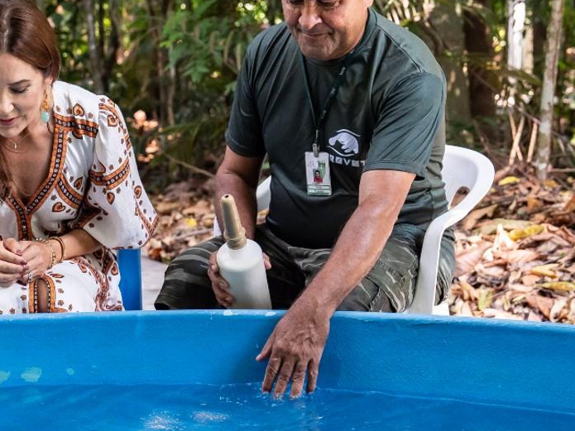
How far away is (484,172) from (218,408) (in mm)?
991

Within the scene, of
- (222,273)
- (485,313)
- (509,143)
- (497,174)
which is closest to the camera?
(222,273)

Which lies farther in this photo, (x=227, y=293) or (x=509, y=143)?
(x=509, y=143)

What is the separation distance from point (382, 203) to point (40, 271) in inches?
32.5

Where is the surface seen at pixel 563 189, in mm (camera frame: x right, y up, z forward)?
(1205, 115, 5227)

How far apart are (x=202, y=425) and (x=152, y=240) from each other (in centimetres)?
325

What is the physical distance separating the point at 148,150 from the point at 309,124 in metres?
4.57

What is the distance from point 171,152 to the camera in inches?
260

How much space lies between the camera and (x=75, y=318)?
103 inches

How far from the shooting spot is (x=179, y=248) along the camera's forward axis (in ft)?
17.7

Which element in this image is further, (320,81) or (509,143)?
(509,143)

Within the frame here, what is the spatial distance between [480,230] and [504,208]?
11.8 inches

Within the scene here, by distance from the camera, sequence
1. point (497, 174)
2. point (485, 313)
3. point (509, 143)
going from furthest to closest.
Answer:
1. point (509, 143)
2. point (497, 174)
3. point (485, 313)

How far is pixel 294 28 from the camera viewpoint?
109 inches

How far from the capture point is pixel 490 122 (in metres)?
6.26

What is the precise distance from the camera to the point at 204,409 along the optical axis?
2.56 meters

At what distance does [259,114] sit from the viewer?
10.1ft

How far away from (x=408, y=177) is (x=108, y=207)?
72 centimetres

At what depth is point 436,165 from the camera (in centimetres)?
301

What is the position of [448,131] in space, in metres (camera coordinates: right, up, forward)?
(0.79, 0.41, 5.94)

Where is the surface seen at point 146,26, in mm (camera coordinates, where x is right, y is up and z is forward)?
(-934, 1256, 7940)

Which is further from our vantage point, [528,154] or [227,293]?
[528,154]

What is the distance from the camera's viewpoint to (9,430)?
2.47m
